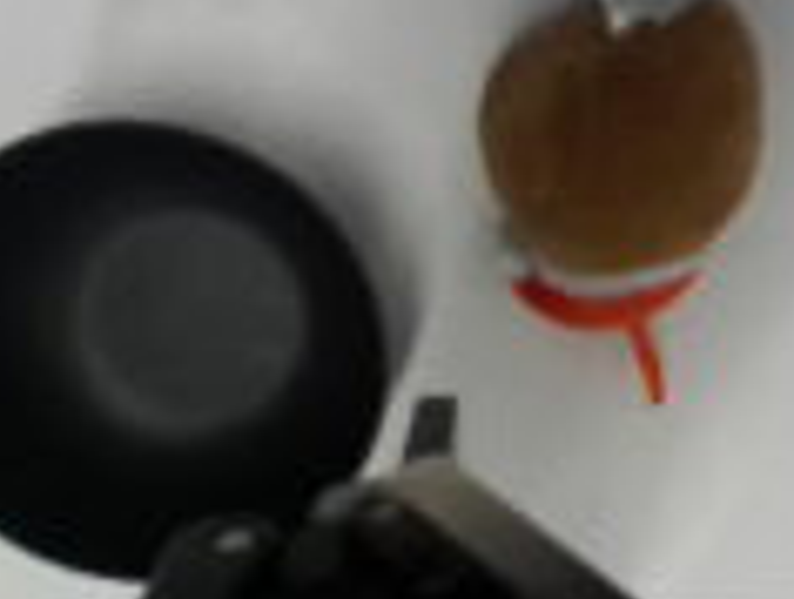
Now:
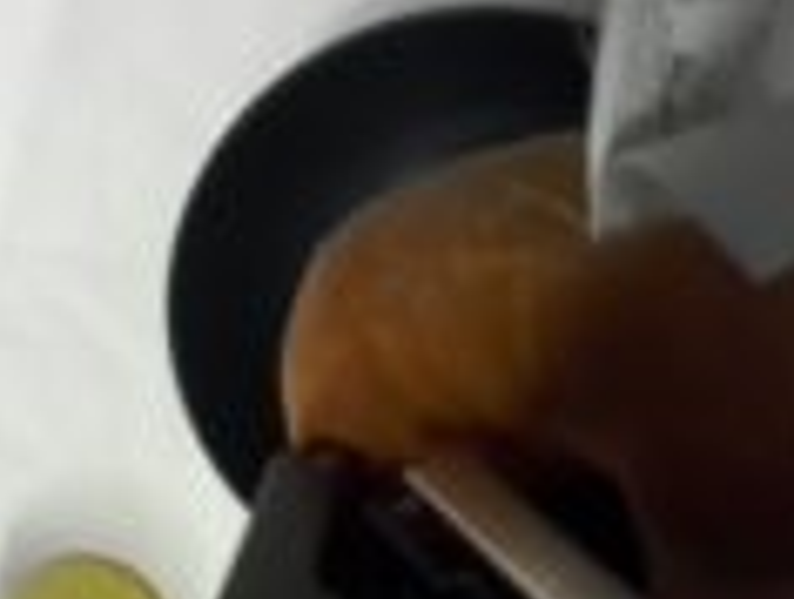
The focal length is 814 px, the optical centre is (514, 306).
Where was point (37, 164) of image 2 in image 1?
out of view
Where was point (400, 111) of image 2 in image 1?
[94, 195]
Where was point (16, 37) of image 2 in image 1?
out of view
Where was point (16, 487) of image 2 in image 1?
out of view
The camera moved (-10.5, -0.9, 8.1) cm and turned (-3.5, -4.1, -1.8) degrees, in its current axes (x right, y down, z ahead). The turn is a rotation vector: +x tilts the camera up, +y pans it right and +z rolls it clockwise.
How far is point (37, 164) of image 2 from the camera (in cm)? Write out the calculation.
In image 1: out of view, so can't triangulate
Depth by eye ≈ 27.3 cm
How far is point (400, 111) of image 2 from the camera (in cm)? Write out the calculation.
In image 1: (94, 195)
Lens distortion: small
Without the rotation = (94, 195) rotated by (3.5, 4.1, 1.8) degrees = (166, 136)
Parallax in x = 166 - 400 = -234 px
Pixels from centre = 166 - 514 = -348 px
Depth = (focal length · move right - pixels from centre · move ahead) / parallax = (814 · (-10.5) - (-348) · 8.1) / (-234) = (-8547 - (-2818.8)) / (-234) = -5728.2 / (-234) = 24.5 cm
